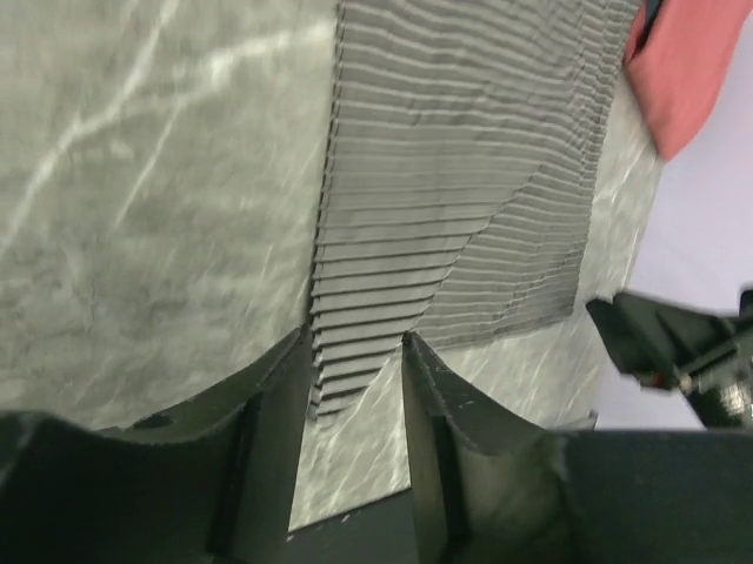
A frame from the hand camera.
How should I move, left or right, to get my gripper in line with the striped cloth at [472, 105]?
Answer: right
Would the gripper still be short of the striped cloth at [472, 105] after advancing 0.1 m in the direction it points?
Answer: yes
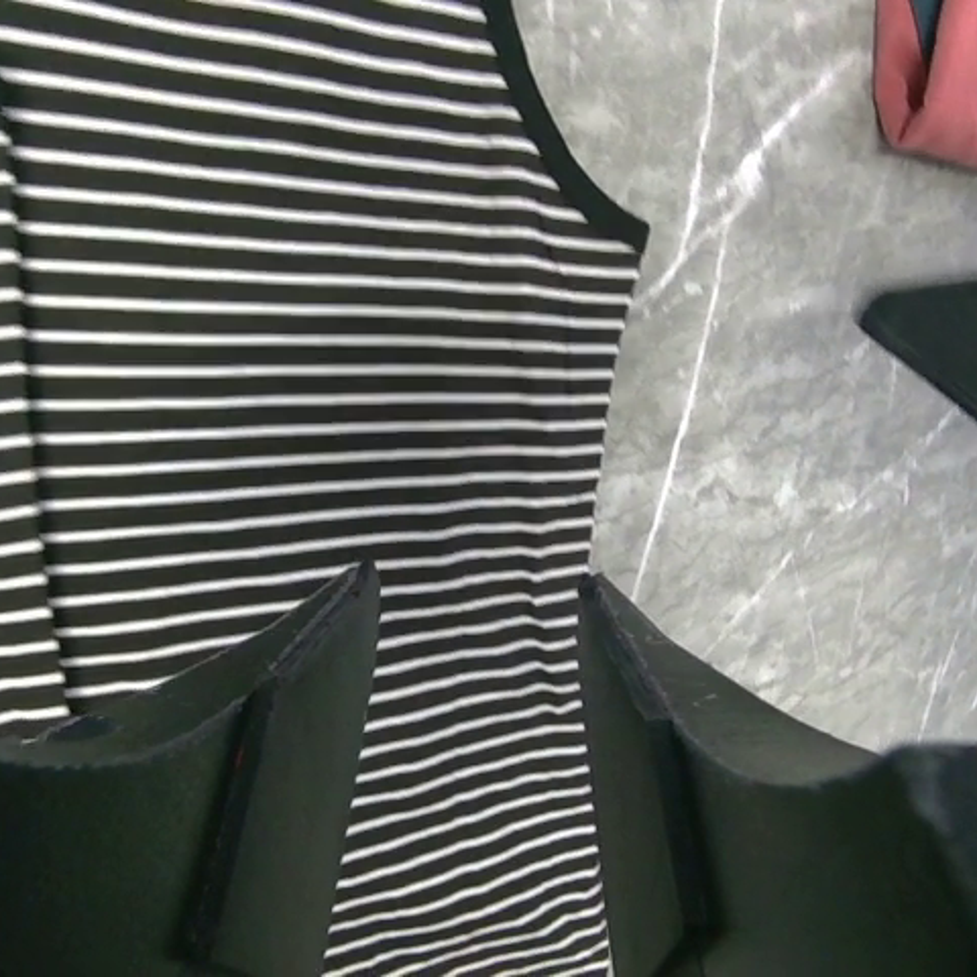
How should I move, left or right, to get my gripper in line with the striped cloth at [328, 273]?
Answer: left
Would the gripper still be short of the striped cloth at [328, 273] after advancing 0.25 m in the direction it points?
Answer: no
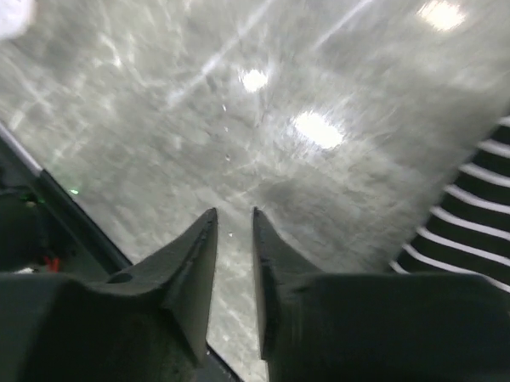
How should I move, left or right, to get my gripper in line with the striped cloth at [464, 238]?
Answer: right
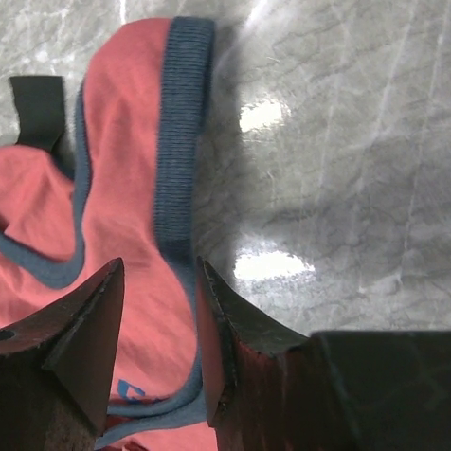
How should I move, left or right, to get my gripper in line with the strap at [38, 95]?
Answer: left
